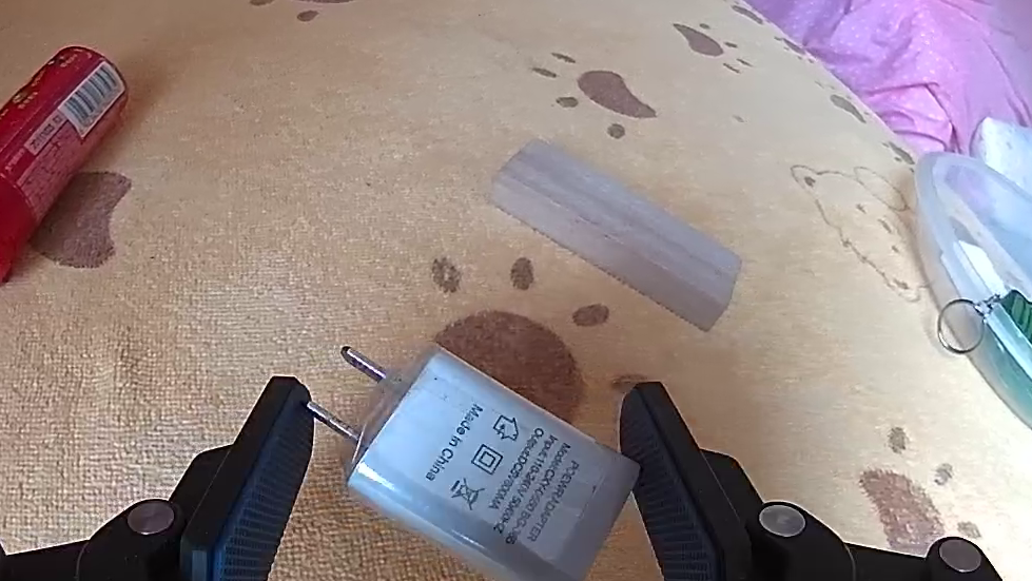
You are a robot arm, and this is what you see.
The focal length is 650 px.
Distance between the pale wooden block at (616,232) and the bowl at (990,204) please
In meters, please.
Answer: It's about 0.339 meters.
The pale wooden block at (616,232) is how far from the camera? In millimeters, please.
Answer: Approximately 214 millimeters.
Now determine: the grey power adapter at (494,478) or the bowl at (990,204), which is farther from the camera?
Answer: The more distant is the bowl.
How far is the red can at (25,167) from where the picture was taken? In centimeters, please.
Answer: Estimated at 15.6 centimeters.
